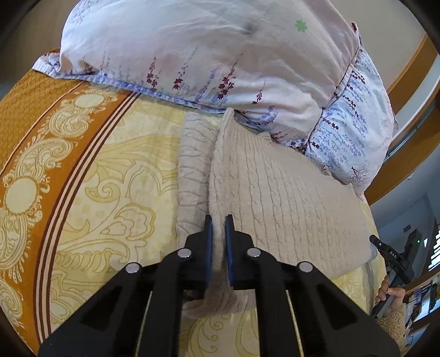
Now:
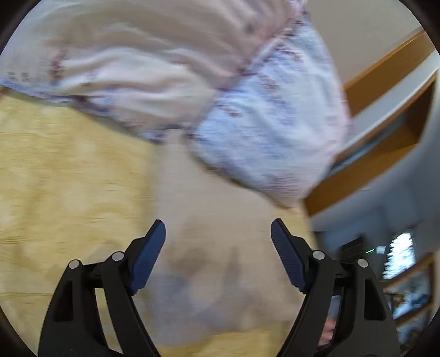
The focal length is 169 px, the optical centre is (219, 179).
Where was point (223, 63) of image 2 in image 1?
[327, 91]
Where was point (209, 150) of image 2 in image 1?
[323, 152]
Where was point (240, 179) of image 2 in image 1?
[337, 172]
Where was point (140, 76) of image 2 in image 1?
[291, 101]
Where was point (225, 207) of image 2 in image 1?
[333, 192]
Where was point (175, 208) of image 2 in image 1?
[315, 193]
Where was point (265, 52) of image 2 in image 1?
[346, 78]
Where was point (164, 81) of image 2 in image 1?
[302, 106]
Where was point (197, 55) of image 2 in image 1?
[316, 87]
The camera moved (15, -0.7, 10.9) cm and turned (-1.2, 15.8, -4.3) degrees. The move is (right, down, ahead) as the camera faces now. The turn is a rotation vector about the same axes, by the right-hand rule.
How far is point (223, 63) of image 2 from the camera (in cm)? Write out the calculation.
Same point in image 1: (327, 91)
Lens distortion: too large to triangulate
Depth by eye ≈ 20.1 cm
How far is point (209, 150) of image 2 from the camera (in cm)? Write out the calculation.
Same point in image 1: (323, 152)
Lens distortion: too large to triangulate
Depth by eye ≈ 25.8 cm
